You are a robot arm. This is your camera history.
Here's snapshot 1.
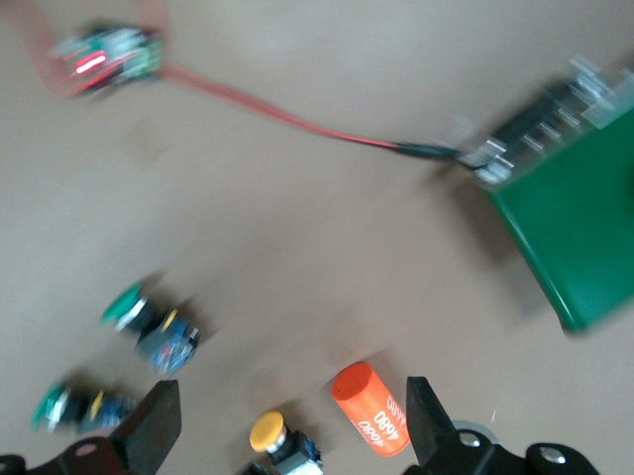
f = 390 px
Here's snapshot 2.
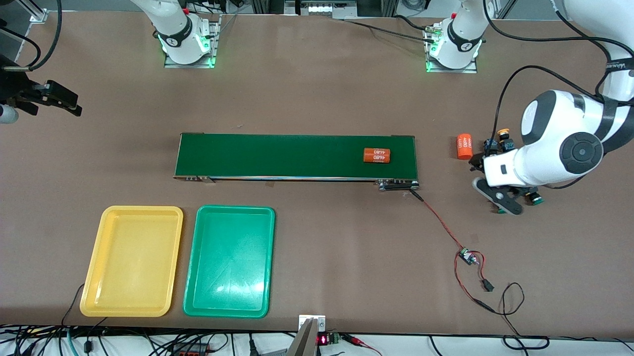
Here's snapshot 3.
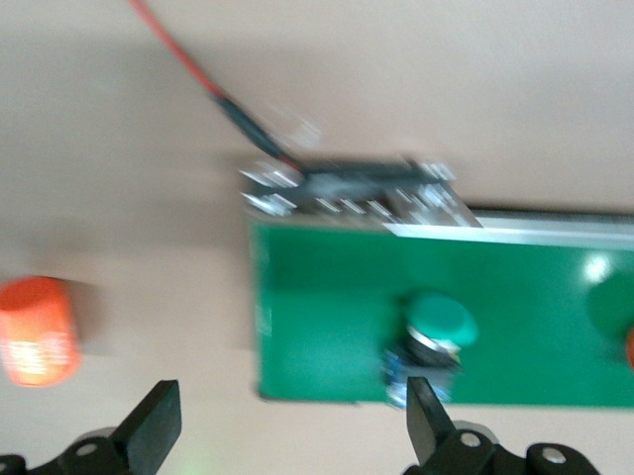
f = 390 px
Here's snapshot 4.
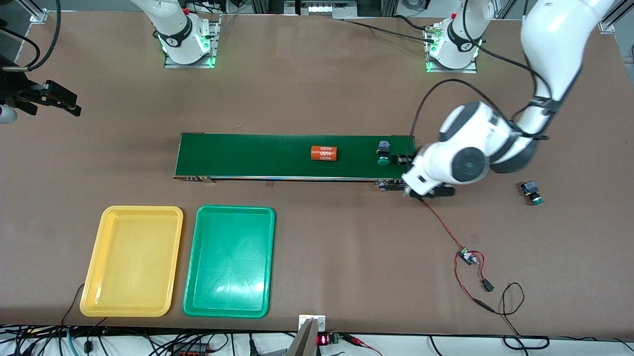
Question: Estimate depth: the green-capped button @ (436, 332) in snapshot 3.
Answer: 23.1 centimetres

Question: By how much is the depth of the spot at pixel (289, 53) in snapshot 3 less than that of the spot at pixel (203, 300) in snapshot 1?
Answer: 11.6 centimetres

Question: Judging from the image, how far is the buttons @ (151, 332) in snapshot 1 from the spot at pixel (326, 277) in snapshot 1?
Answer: 15.8 centimetres

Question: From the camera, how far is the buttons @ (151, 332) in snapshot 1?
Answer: 32.3 centimetres

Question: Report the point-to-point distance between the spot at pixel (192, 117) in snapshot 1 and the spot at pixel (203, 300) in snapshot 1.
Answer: 15.8 centimetres

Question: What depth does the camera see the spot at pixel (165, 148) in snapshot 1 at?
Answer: 30.6 centimetres

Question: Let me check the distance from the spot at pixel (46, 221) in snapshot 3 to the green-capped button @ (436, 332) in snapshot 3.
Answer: 29.1 centimetres

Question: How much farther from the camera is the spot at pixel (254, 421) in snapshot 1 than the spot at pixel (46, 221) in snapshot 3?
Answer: 10.3 centimetres

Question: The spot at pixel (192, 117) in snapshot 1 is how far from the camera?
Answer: 30.1 centimetres

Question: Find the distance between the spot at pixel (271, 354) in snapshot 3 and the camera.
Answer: 26.6 centimetres

